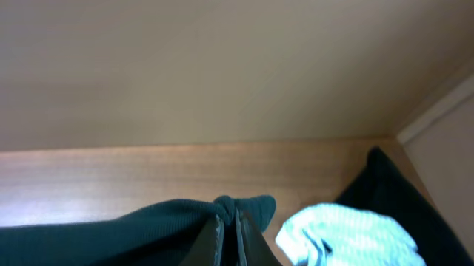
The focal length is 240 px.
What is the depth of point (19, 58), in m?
0.38
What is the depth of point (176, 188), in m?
0.55
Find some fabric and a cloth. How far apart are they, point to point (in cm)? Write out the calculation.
Fabric: pixel (381, 193), depth ≈ 52.0 cm
Cloth: pixel (366, 239), depth ≈ 41.7 cm
Gap in the image plane ≈ 10.5 cm
Depth gap = 52.0 - 41.7 = 10.3 cm
Straight-line distance = √(gap in the image plane² + depth gap²) = √(10.5² + 10.3²) = 14.7 cm
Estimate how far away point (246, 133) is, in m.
0.60
